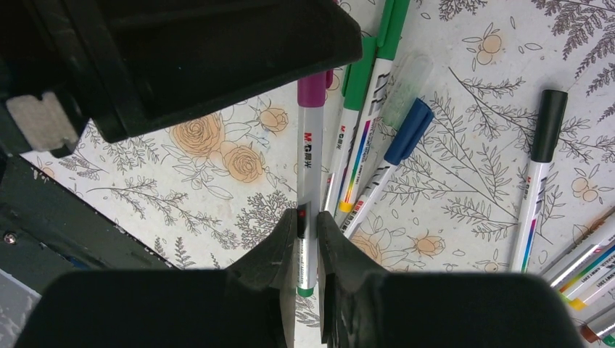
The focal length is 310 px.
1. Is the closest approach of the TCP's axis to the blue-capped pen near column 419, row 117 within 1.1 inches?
Nope
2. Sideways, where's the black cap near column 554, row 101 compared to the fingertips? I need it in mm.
Right by 135 millimetres
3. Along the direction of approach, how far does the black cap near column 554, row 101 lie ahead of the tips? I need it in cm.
6.0 centimetres
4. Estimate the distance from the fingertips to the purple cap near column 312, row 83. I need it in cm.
6.4 centimetres
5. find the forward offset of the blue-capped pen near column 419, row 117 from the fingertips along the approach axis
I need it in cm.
6.4 centimetres
